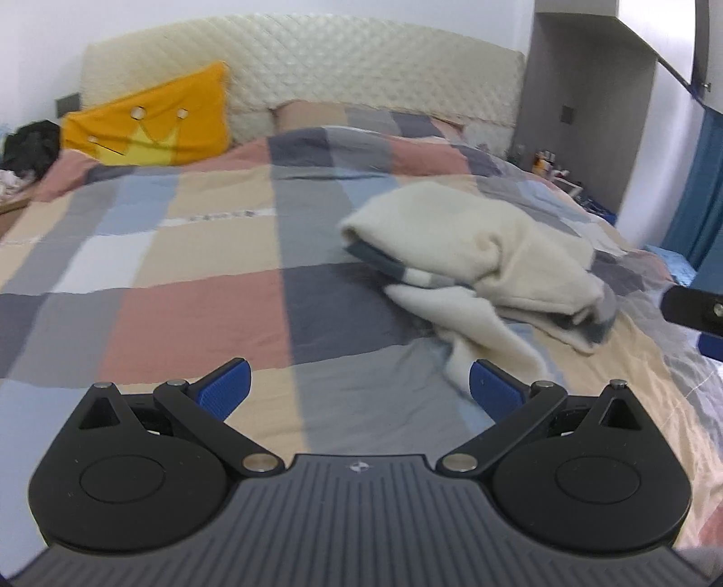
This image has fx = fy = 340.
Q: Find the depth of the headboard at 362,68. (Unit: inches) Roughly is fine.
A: 39 inches
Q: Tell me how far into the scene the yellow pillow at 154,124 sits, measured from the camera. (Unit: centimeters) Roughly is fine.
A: 81 centimeters
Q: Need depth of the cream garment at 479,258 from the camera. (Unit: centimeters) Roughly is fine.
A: 42 centimeters
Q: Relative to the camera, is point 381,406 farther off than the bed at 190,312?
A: no
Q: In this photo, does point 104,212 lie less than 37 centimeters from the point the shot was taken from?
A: no
